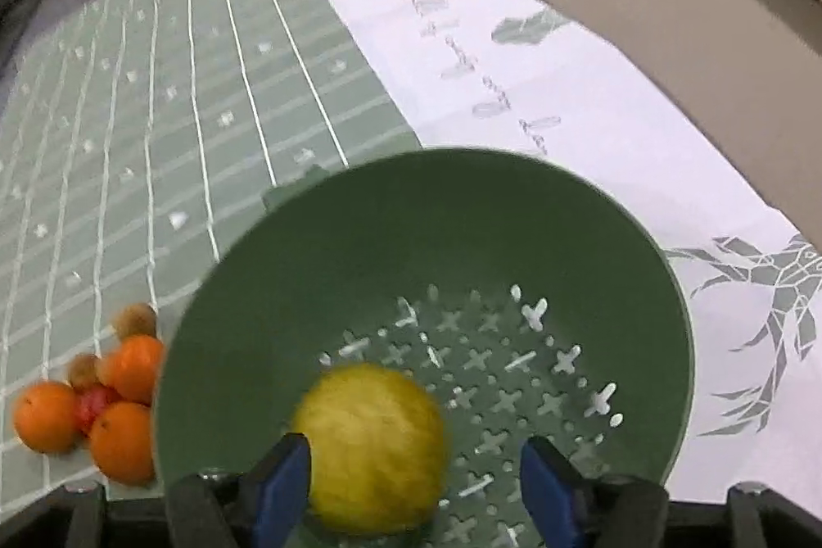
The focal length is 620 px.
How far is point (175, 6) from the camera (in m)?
0.667
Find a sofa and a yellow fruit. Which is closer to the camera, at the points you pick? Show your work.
Sofa: at (754, 38), depth ≈ 36.4 cm
Yellow fruit: at (373, 447), depth ≈ 21.8 cm
Depths: 21.8 < 36.4
Closer to the camera: yellow fruit
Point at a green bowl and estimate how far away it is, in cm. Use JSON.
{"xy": [426, 210], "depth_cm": 27.4}
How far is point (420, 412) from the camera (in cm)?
23.1
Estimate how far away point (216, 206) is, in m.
0.405
